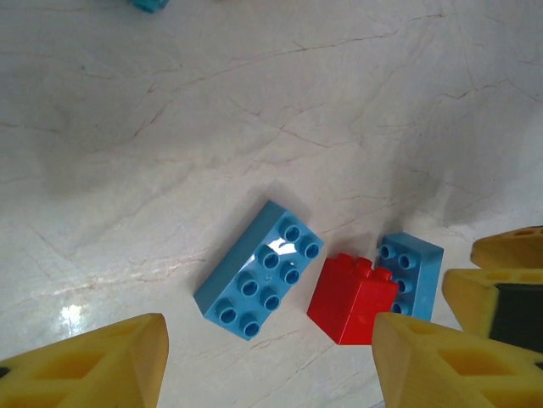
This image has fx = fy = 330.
- real distance the point at x=494, y=174 to the red brick at x=349, y=299: 16.9 centimeters.
- the red brick at x=349, y=299 depth (from camera): 17.9 centimeters.
- farther of the point at x=124, y=383 and the point at x=49, y=89: The point at x=49, y=89.
- the point at x=395, y=176 distance to camera: 21.0 centimeters.
- estimated depth of the point at x=235, y=395: 19.8 centimeters.
- the point at x=494, y=174 vs the point at x=473, y=25 nearer camera: The point at x=473, y=25.
- the point at x=387, y=166 distance from lens: 20.5 centimeters.
